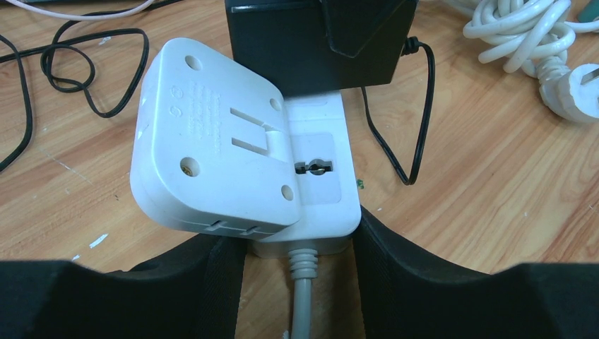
### To slip past the plug at [568, 91] without contact, should the gripper travel along the right or left part of the frame?
left

### With two side-by-side cameras at this spot, which would have the bigger pixel offset between views: the white plastic USB socket block at [242, 165] or the plug at [568, 91]?
the white plastic USB socket block

### Suppose you list the objects from nearest to farthest relative to the camera. Is the white plastic USB socket block at [242, 165] listed earlier than the plug at [568, 91]?
yes

### Would moving the plug at [568, 91] leftward in the camera view bring it horizontally closer to the white plastic USB socket block at [242, 165]?
yes

